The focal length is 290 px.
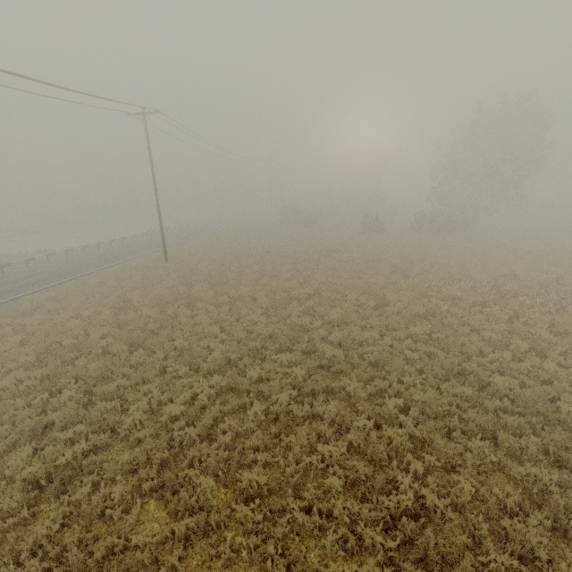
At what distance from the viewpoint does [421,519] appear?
529 cm

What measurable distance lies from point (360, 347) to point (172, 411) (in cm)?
666

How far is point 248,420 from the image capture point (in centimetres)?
766

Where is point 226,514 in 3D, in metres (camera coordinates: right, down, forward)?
(-1.15, 4.44, 5.55)

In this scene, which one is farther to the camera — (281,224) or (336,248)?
(281,224)

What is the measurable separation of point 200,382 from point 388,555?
6427mm

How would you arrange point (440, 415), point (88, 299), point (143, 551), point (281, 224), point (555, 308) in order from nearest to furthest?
point (143, 551) → point (440, 415) → point (555, 308) → point (88, 299) → point (281, 224)

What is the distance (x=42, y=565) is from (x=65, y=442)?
3409mm

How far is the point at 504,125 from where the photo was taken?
1281 inches

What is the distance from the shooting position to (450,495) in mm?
5570

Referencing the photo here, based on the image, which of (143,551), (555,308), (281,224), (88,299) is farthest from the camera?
(281,224)

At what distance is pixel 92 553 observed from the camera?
17.0 feet

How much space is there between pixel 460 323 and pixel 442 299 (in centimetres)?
293

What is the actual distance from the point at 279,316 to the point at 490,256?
20.7 meters

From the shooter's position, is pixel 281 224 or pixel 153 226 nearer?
pixel 281 224

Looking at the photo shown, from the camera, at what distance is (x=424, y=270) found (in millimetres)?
20562

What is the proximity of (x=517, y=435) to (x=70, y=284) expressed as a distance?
1000 inches

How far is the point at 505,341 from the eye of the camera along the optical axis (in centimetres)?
1116

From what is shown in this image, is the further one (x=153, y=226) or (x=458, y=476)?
(x=153, y=226)

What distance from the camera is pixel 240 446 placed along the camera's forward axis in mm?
7031

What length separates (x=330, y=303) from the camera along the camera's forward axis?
15188mm

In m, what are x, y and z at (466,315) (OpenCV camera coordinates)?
(8.41, 1.36, 13.35)

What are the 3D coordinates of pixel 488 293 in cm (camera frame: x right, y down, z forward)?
(1045, 39, 1476)
